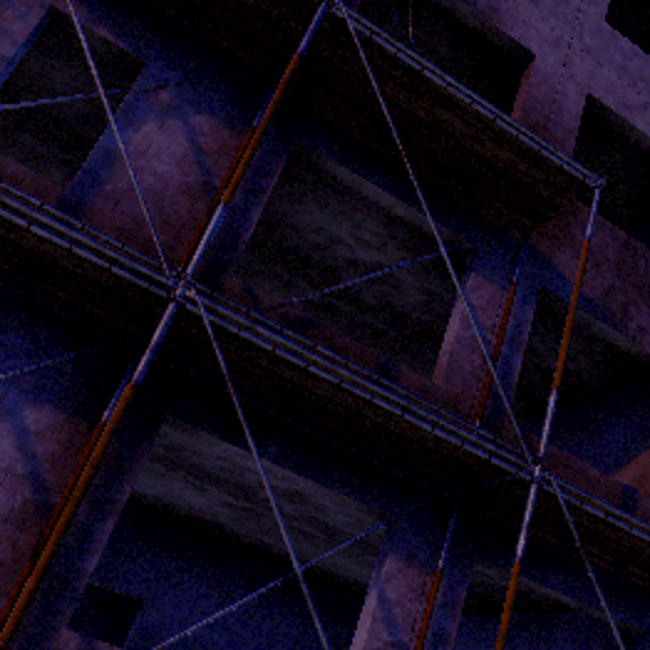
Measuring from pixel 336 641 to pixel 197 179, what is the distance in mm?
11006

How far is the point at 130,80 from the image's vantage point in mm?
11229

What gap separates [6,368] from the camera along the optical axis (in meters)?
8.04

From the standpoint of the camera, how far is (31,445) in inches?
311

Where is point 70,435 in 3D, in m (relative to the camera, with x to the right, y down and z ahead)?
(-2.45, 1.09, 8.06)

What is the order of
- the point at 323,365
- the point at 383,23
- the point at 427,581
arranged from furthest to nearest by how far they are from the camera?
1. the point at 383,23
2. the point at 427,581
3. the point at 323,365

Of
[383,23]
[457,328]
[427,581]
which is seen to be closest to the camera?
[427,581]

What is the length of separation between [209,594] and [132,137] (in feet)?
32.5

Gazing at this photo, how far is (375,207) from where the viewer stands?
11745 millimetres

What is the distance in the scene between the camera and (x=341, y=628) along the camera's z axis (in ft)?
54.7

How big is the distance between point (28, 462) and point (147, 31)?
5322 mm

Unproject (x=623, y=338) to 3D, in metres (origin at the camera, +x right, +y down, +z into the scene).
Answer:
(4.54, 0.21, 11.59)

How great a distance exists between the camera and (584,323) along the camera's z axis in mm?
11611

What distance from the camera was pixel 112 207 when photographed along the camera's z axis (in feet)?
29.5

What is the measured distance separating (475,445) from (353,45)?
193 inches

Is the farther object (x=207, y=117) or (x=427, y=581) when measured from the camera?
(x=207, y=117)

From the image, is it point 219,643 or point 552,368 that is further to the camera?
point 219,643

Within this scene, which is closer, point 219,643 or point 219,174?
point 219,174

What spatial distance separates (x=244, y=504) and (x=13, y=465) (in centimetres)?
557

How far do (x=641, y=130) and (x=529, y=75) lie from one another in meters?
2.35

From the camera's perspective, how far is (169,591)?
15.6 m

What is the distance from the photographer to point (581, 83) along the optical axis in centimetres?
1298

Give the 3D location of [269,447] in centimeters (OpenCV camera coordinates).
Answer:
(-58, 135, 881)
